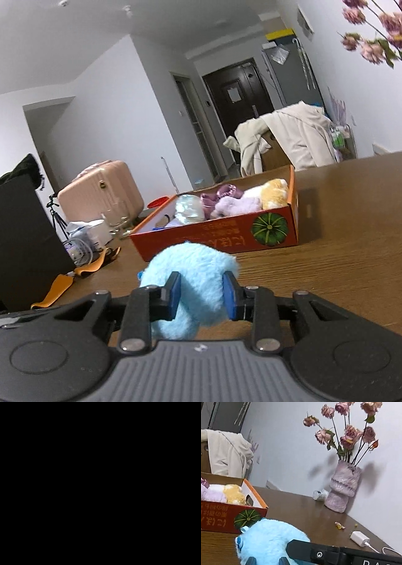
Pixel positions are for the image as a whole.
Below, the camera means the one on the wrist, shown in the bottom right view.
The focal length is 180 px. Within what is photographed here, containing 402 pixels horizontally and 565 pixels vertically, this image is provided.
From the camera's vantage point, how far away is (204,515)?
0.315 m

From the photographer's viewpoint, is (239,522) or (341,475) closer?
(239,522)

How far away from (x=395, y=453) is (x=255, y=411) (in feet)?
7.422

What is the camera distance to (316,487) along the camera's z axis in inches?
45.80

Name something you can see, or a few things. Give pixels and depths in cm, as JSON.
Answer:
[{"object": "yellow plush", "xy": [233, 496], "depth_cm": 44.6}, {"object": "white charger", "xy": [360, 538], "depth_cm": 55.8}, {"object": "blue plush toy", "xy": [269, 541], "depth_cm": 15.9}, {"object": "lilac plush", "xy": [210, 495], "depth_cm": 40.7}]

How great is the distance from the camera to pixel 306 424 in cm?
93.0

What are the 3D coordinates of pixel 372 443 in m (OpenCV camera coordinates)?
(0.286, -0.166, 0.686)

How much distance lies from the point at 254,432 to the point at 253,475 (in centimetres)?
64.4

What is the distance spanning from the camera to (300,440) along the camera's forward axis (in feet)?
4.639

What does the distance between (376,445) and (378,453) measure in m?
0.170

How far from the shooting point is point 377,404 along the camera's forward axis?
1.962 ft

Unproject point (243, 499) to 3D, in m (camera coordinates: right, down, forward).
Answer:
(-0.149, 0.038, 0.456)

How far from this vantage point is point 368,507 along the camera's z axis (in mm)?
828

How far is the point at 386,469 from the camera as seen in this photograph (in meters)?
0.784

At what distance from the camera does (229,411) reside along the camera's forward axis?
2.745 metres

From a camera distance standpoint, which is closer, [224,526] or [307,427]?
[224,526]

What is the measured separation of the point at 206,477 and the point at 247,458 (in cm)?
73.3

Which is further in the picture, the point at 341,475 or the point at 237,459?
the point at 237,459
